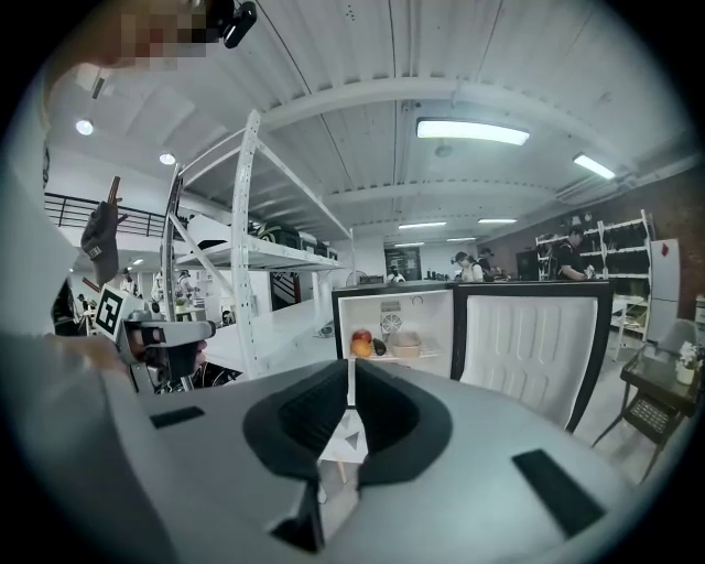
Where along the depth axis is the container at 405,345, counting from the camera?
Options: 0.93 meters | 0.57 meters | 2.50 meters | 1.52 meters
0.57 meters
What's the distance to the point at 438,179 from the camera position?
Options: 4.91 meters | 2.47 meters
2.47 meters
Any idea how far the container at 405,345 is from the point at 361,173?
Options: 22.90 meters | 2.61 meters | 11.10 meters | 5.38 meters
2.61 meters
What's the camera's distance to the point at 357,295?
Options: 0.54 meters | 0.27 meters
0.54 meters
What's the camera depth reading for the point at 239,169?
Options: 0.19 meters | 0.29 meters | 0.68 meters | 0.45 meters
0.45 meters
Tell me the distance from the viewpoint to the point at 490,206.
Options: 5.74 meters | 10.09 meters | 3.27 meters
3.27 meters
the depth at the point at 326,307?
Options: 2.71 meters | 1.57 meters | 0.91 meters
1.57 meters
